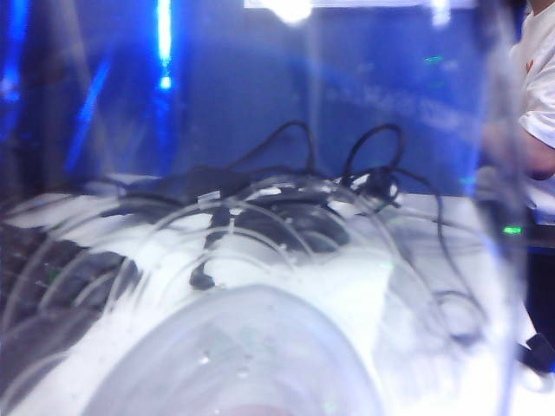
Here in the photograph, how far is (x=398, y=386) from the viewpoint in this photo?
0.26 m

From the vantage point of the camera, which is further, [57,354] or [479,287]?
[479,287]

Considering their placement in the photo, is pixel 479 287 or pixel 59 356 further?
pixel 479 287

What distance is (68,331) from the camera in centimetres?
25.7

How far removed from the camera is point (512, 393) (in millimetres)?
258

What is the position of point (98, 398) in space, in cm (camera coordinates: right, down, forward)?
(-10.6, 10.7, 22.4)

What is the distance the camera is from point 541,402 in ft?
0.82

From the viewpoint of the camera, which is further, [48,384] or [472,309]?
[472,309]

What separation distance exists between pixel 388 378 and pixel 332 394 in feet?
0.20

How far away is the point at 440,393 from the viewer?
0.26m

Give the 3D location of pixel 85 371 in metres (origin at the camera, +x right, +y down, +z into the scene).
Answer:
(-0.121, 0.099, 0.240)

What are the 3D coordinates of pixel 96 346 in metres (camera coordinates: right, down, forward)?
(-0.122, 0.089, 0.256)

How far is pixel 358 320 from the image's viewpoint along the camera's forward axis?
27.8cm

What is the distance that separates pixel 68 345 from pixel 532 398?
0.30 meters

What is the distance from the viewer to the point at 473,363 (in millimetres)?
279

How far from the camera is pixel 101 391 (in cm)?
22.7

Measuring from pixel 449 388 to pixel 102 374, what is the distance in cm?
22.0

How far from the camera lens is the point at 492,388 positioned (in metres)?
0.26

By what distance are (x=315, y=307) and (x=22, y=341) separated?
18.7cm

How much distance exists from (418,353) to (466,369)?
0.03 meters

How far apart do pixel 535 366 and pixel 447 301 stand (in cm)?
7.7
